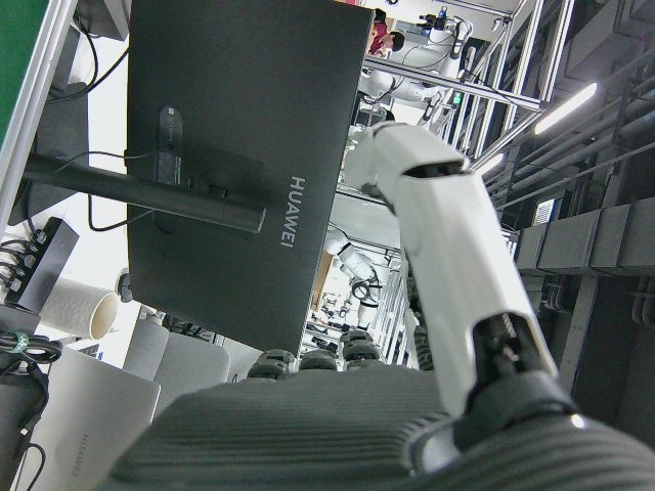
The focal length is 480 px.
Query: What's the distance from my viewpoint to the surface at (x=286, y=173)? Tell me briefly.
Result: The depth is 64.1 cm.
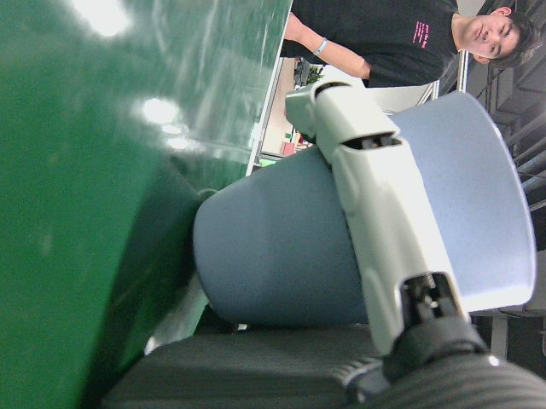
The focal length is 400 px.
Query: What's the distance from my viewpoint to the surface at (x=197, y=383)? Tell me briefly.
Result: The depth is 10.0 cm.
